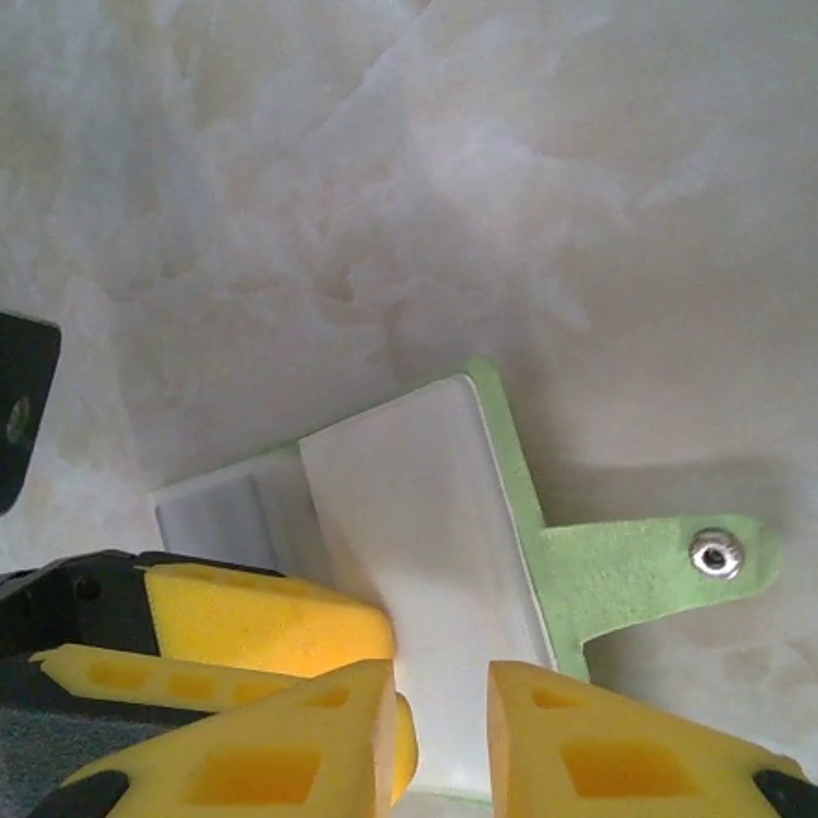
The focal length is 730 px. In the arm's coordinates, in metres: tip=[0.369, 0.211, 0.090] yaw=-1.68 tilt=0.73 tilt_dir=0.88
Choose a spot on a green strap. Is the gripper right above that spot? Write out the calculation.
Green strap: pixel (661, 563)
Going straight down, the gripper lands at: (642, 574)
Offset right in the image ≈ 0.004 m
Offset up in the image ≈ 0.002 m
Image right, in the arm's axes = (cos(yaw), sin(yaw)) = (cos(-1.68), sin(-1.68)) = (-0.109, -0.994)
Image up, in the arm's axes = (-sin(yaw), cos(yaw)) = (0.994, -0.109)
Move = offset right × image right + offset up × image up = 0.004 × (-0.109, -0.994) + 0.002 × (0.994, -0.109) = (0.002, -0.004) m
Target = tip + move = (0.369, 0.211) + (0.002, -0.004) = (0.371, 0.207) m
Distance to move = √(0.002² + (-0.004)²) = 0.004 m
Lined up (within 0.02 m)? 0.004 < 0.02, so yes
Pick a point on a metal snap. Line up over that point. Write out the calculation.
Metal snap: pixel (713, 556)
Going straight down, the gripper lands at: (642, 574)
Offset right in the image ≈ 0.013 m
Offset up in the image ≈ 0.004 m
Image right, in the arm's axes = (cos(yaw), sin(yaw)) = (cos(-1.68), sin(-1.68)) = (-0.109, -0.994)
Image up, in the arm's axes = (-sin(yaw), cos(yaw)) = (0.994, -0.109)
Move = offset right × image right + offset up × image up = 0.013 × (-0.109, -0.994) + 0.004 × (0.994, -0.109) = (0.003, -0.013) m
Target = tip + move = (0.369, 0.211) + (0.003, -0.013) = (0.372, 0.198) m
Distance to move = √(0.003² + (-0.013)²) = 0.013 m
Lined up before moving (within 0.02 m)? 0.013 < 0.02, so yes
